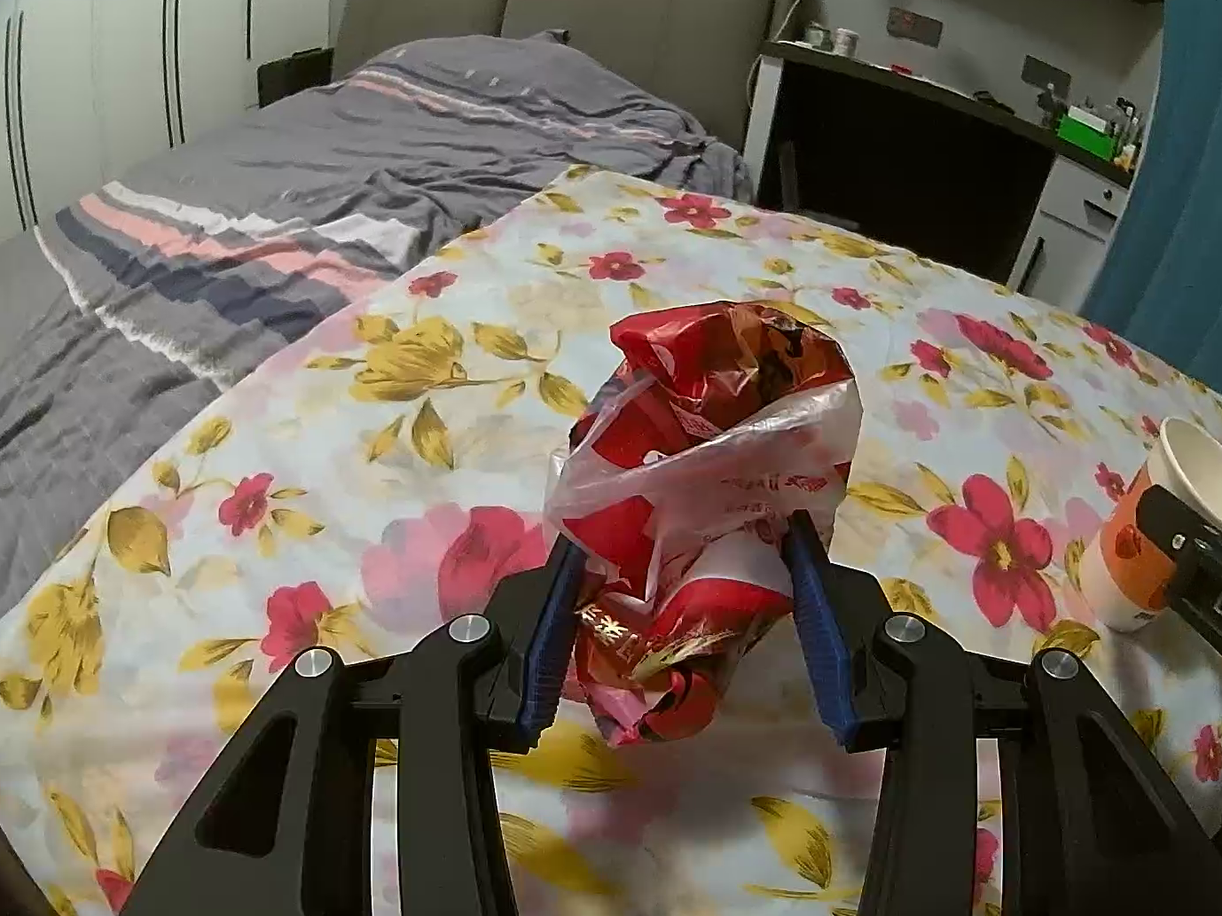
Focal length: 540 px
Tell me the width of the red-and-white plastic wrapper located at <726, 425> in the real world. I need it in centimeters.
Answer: 4.5 centimeters or so.
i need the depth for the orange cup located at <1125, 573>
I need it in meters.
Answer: About 0.163 meters from the camera.
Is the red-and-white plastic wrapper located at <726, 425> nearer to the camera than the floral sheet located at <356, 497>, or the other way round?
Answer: The red-and-white plastic wrapper is the nearer one.
